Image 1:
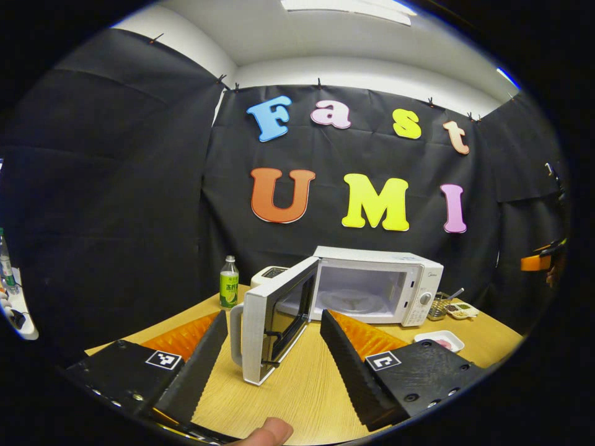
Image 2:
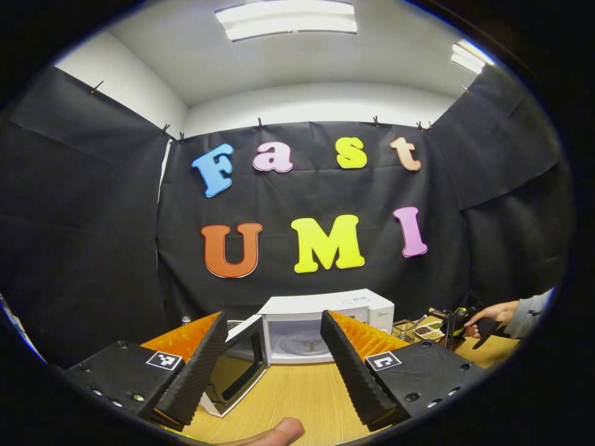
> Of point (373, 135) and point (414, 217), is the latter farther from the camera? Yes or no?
no
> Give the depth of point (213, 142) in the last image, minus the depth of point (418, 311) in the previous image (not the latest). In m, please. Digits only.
0.617
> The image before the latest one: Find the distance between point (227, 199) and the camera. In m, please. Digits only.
0.963
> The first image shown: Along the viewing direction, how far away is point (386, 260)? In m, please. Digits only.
0.555
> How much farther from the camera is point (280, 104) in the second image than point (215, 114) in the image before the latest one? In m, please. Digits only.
0.590
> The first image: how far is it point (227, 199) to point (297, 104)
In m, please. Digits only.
0.760
